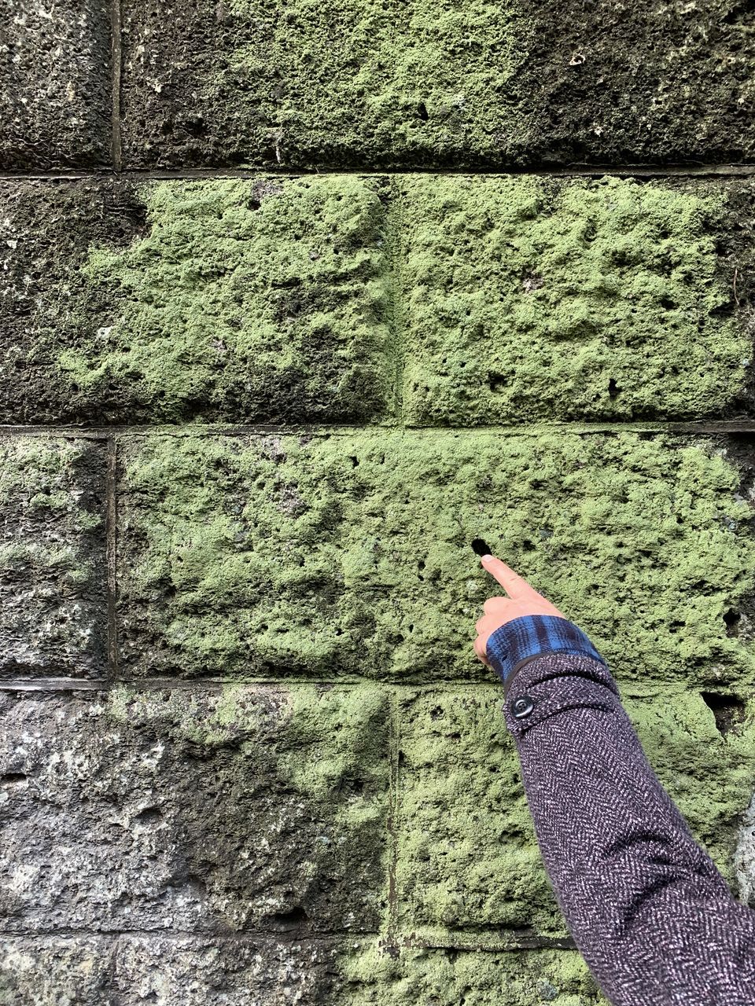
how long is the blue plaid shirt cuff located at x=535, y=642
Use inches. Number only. 3.7
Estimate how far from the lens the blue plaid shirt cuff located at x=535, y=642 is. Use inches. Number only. 29.3
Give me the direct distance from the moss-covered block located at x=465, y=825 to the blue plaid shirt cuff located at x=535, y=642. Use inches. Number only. 8.7
